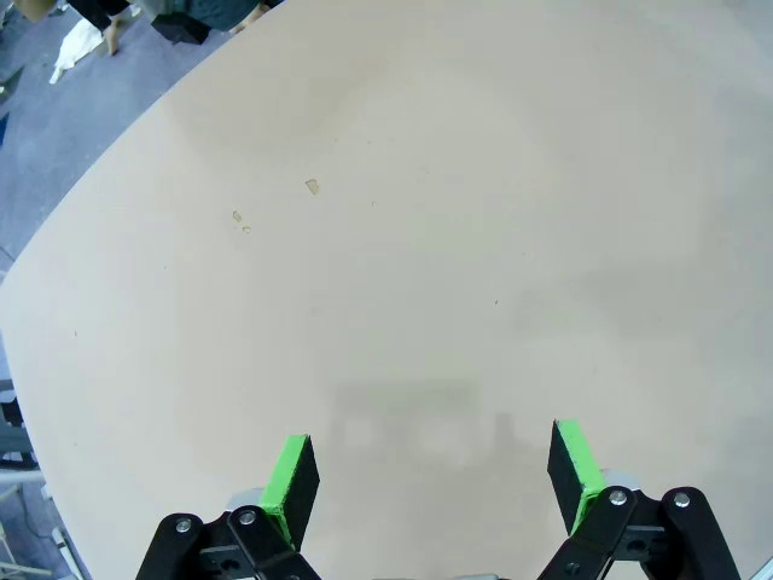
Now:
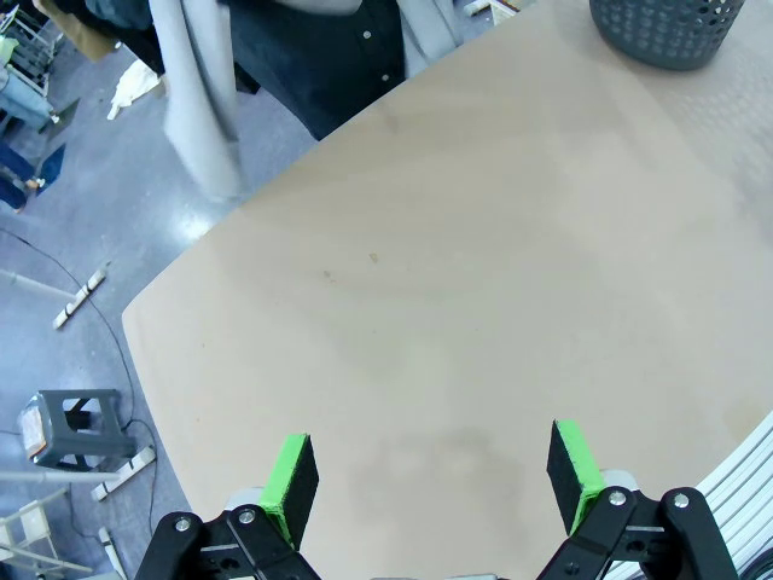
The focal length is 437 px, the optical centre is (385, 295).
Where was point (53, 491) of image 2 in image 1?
[6, 489]
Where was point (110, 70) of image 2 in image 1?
[55, 33]
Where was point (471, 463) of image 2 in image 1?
[483, 534]
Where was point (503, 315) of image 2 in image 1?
[535, 281]
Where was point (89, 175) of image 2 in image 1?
[30, 144]
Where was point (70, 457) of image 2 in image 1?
[15, 455]
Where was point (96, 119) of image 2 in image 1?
[38, 84]
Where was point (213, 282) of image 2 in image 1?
[86, 242]
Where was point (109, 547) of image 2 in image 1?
[64, 549]
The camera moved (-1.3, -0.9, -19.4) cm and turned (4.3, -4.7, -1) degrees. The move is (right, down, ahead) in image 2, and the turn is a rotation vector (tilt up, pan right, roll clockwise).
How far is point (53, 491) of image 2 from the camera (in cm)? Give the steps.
Match in image 1: (6, 489)
Lens distortion: too large to triangulate
Depth ≈ 168.6 cm
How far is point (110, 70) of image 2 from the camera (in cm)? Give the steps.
Match in image 1: (55, 33)
Lens distortion: too large to triangulate
Depth ≈ 237.1 cm
